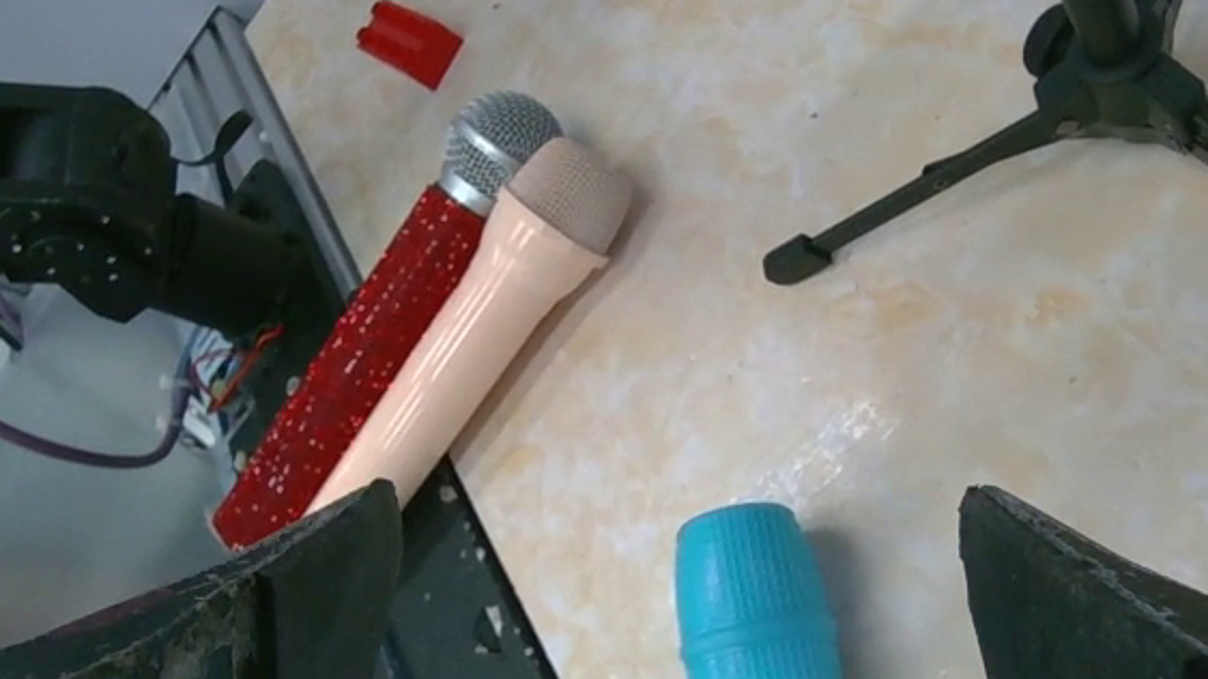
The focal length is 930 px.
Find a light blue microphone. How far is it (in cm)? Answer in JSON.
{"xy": [757, 628], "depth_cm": 25.0}
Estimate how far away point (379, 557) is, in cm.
13.9
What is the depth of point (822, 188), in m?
0.329
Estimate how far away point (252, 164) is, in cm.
57.4
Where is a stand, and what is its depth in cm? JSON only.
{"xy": [1116, 93], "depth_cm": 23.7}
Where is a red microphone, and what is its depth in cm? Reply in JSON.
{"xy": [504, 125], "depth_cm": 37.5}
